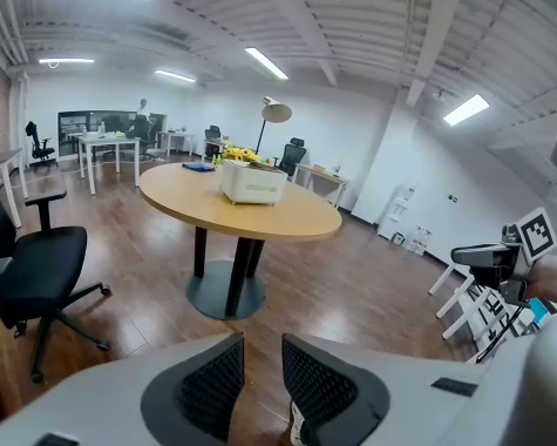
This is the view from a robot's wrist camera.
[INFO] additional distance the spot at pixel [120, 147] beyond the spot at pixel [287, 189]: 8.9ft.
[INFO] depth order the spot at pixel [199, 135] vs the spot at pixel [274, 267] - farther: The spot at pixel [199, 135].
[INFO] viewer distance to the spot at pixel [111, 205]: 5.4ft.
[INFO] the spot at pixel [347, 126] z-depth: 11.1ft.
